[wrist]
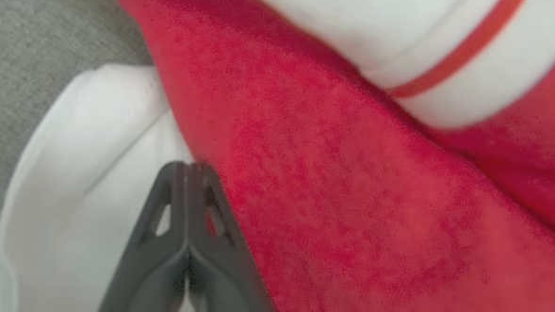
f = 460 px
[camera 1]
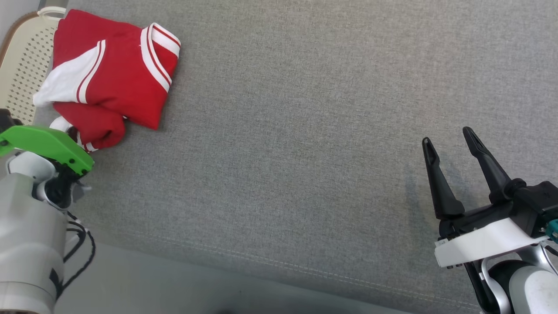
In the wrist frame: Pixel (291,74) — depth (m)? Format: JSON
{"estimate_m": 0.105}

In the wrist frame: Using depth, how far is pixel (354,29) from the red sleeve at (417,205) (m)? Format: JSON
{"estimate_m": 0.038}

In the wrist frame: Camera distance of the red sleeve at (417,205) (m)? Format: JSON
{"estimate_m": 0.102}

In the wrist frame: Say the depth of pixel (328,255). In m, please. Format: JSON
{"estimate_m": 0.103}

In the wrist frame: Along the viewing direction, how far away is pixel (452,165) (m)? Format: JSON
{"estimate_m": 0.104}

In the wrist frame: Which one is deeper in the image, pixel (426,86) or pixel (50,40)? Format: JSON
{"estimate": "pixel (50,40)"}

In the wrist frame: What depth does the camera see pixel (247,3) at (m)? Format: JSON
{"estimate_m": 0.107}

